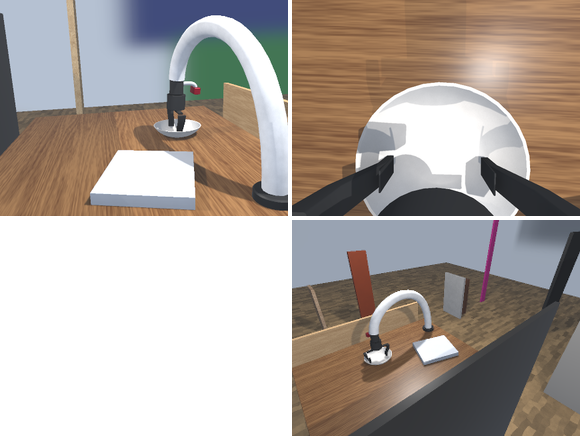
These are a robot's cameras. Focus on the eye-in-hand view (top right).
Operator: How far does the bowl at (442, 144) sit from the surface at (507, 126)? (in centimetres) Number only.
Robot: 7.2
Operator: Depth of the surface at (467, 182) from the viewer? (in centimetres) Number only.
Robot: 14.1
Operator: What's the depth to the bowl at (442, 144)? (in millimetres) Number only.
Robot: 139
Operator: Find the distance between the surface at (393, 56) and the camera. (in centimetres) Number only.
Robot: 13.9
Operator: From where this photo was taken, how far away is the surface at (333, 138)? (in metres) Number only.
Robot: 0.148
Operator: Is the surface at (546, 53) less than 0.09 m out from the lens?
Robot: No.
